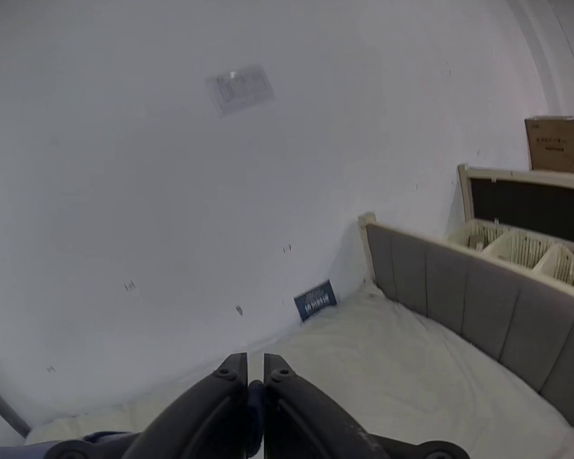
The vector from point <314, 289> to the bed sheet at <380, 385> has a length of 51.5 cm.
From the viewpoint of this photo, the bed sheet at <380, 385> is 60.5 cm away.
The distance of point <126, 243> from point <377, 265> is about 96.0 cm.
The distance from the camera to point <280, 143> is 91.7 cm.
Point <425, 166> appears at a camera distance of 117.9 cm.
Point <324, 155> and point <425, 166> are 60.3 cm apart.
